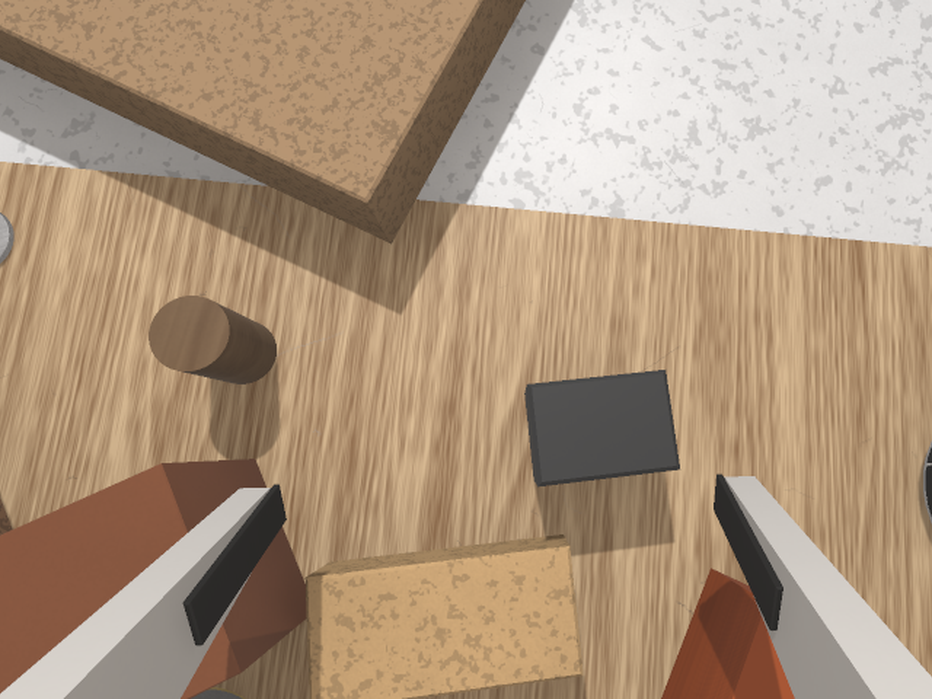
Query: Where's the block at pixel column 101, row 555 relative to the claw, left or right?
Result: left
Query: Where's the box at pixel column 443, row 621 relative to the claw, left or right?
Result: left
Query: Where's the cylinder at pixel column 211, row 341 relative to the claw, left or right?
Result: left
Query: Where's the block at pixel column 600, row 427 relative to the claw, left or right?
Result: right
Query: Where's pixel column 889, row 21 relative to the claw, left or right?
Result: right
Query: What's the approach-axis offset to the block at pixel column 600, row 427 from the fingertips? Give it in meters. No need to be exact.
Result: 0.02
